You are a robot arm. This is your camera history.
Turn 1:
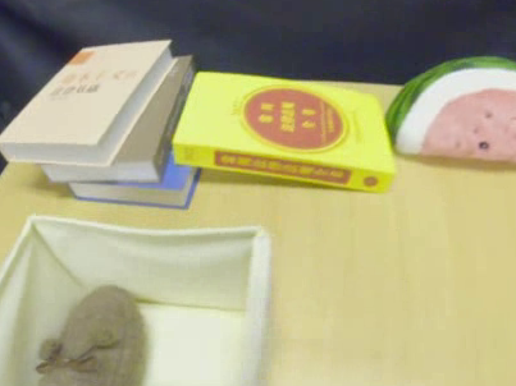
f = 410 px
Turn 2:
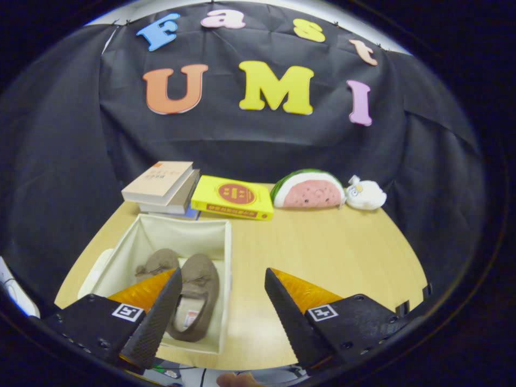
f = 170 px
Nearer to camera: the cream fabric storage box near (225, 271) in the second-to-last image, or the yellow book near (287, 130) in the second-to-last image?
The nearer to the camera, of the cream fabric storage box near (225, 271) in the second-to-last image and the yellow book near (287, 130) in the second-to-last image, is the cream fabric storage box.

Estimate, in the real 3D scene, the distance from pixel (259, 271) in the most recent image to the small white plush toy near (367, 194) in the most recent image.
The direct distance between pixel (259, 271) in the most recent image and the small white plush toy near (367, 194) in the most recent image works out to 0.550 m.

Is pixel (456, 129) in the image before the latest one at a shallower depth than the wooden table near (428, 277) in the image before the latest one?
No.

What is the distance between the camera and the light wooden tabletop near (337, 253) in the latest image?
The light wooden tabletop near (337, 253) in the latest image is at a depth of 0.446 m.

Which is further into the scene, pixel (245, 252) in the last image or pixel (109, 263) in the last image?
Of pixel (245, 252) in the last image and pixel (109, 263) in the last image, the one sitting further away is pixel (245, 252) in the last image.

